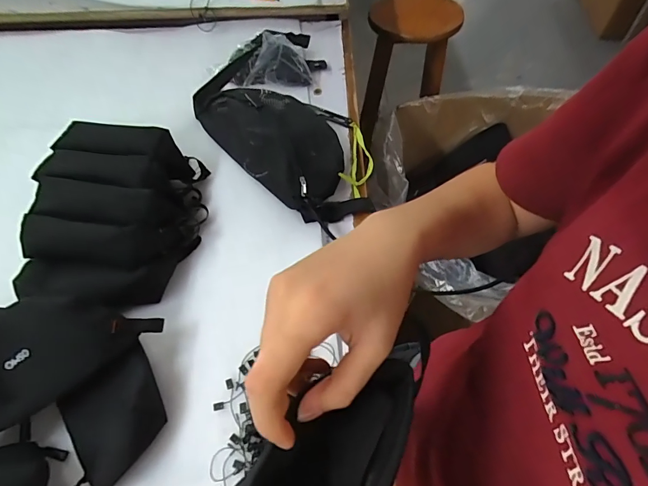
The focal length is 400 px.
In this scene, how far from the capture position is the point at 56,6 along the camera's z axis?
0.833 m

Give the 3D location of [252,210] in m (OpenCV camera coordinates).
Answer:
(-0.098, -0.045, 0.547)

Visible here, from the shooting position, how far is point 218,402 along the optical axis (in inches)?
16.41

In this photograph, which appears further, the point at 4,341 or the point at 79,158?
the point at 79,158

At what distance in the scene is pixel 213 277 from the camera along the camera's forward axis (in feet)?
1.653

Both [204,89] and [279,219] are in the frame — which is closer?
[279,219]

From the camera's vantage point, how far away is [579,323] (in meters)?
0.222

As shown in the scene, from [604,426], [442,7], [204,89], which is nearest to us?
[604,426]

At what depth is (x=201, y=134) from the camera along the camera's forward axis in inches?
25.41

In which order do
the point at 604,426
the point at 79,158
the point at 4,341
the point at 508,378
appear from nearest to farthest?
the point at 604,426 < the point at 508,378 < the point at 4,341 < the point at 79,158

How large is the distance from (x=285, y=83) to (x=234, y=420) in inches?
21.52

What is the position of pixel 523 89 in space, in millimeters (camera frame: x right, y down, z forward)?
(493, -379, 984)

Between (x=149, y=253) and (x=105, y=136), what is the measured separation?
0.647ft

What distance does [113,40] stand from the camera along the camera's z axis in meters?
0.842

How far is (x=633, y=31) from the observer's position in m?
2.091

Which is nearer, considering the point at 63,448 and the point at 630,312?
the point at 630,312

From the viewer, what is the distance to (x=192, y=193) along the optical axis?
1.878 ft

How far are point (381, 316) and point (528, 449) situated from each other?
0.151 meters

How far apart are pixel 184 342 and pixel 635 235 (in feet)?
1.394

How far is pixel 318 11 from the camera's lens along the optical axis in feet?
2.643

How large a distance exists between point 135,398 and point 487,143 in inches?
39.27

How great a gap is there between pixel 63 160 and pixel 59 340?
0.260 metres

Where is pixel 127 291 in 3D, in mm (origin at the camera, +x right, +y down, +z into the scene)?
(-226, 56, 457)
